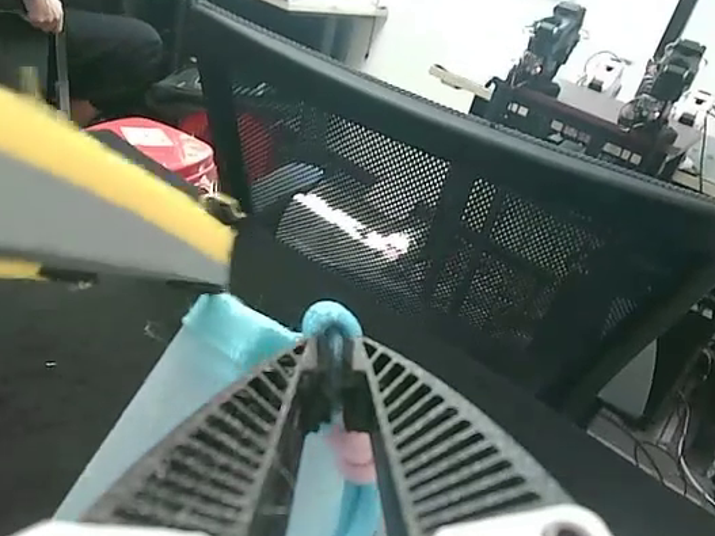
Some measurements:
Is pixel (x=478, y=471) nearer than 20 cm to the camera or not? yes
